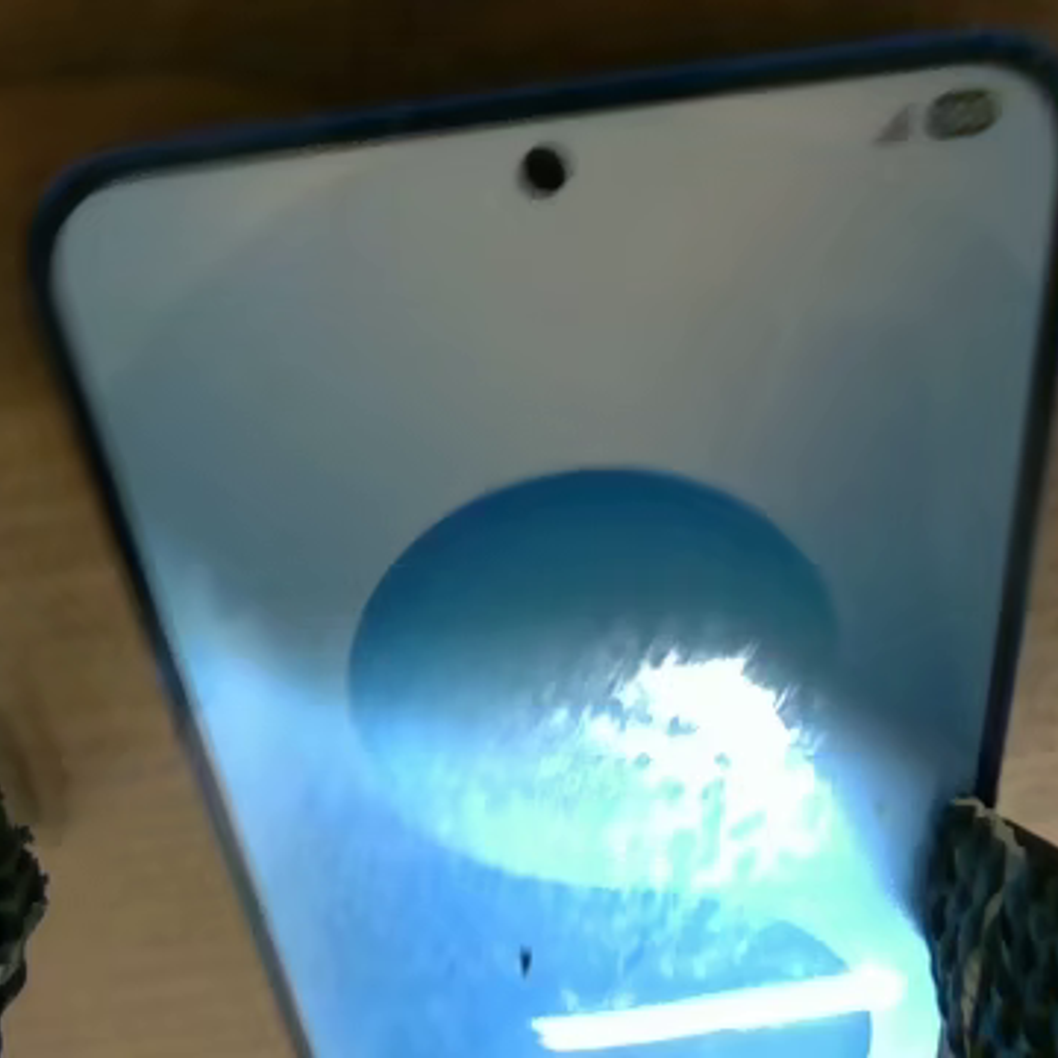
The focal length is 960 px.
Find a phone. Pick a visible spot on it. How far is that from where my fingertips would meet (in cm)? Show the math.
Where the fingertips would meet: at (482, 868), depth ≈ 9.5 cm
Phone: at (559, 368), depth ≈ 7.8 cm
Ahead = object depth - fingertip depth = 7.8 - 9.5 = -1.7 cm
Right of the fingertips ≈ 0.6 cm
Down from the fingertips ≈ -4.7 cm
Total distance = √(ahead² + right² + down²) = √((-1.7)² + 0.6² + (-4.7)²) = 5.0 cm
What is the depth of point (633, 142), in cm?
7.2
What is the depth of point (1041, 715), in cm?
9.8
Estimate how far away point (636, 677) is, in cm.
8.9
